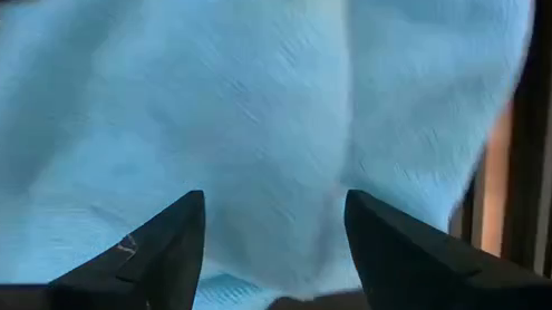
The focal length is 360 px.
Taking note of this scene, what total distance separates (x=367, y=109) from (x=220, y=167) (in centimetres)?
6.3

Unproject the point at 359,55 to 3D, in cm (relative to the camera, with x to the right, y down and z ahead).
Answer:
(3.3, -4.0, 14.5)

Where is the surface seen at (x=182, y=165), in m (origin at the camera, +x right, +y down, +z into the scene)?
(-0.036, 0.004, 0.134)

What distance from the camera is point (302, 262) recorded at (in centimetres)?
14.4

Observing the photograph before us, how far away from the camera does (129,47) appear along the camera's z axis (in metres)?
0.124

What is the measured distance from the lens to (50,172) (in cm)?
13.1

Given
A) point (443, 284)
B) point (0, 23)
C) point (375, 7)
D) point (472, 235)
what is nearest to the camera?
point (443, 284)

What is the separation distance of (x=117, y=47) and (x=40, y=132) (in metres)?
0.043

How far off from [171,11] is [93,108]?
0.046m

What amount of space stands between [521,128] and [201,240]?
0.188 metres

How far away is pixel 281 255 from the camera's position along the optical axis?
5.60 inches

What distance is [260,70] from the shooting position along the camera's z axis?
0.416 feet

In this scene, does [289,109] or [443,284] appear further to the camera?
[289,109]

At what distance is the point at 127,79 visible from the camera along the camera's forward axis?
12.6cm

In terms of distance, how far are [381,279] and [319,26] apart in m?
0.086

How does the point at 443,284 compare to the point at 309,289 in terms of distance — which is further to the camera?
the point at 309,289

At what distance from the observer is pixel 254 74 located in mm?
127

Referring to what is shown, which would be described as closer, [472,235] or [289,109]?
[289,109]

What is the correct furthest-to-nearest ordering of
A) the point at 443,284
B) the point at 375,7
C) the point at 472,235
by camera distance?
the point at 472,235
the point at 375,7
the point at 443,284

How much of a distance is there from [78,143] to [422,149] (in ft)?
0.441

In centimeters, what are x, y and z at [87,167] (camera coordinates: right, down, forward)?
(-7.1, 0.5, 13.1)

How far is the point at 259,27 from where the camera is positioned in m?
0.123

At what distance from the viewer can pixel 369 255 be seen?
0.093 m
